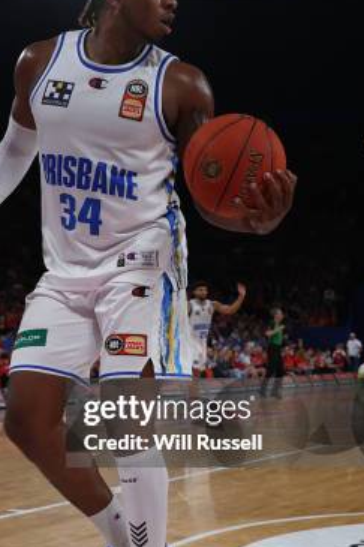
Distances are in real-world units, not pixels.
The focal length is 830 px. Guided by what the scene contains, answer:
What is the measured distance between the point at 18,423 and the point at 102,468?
14.3ft

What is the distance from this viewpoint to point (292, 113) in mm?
26899

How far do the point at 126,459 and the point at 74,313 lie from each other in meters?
0.49

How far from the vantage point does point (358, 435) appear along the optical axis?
930cm

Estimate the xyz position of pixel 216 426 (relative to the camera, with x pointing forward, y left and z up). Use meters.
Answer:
(10.15, -0.41, -1.85)

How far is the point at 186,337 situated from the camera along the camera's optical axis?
8.77 feet

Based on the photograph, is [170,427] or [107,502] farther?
[170,427]

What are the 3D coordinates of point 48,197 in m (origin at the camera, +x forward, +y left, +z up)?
(2.70, 0.43, 0.25)

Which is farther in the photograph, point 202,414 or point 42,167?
point 202,414

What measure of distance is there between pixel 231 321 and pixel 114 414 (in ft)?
75.0

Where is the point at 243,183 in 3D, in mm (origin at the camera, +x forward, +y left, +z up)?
(2450, -179, 262)

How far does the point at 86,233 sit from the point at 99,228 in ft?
0.16

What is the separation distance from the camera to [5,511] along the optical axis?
4.81 meters

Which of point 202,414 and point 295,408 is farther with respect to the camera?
point 295,408

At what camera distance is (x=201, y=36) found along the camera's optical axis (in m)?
21.8

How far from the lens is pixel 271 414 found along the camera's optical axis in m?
12.1

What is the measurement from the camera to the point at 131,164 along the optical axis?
8.58ft

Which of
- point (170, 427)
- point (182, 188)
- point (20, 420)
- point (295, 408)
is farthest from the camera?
point (182, 188)

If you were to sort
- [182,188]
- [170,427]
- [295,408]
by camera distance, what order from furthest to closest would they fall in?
[182,188]
[295,408]
[170,427]

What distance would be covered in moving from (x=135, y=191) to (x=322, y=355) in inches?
841

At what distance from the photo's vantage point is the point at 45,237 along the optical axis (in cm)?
276

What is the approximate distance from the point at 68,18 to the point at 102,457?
13500 mm

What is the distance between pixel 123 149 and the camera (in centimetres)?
261
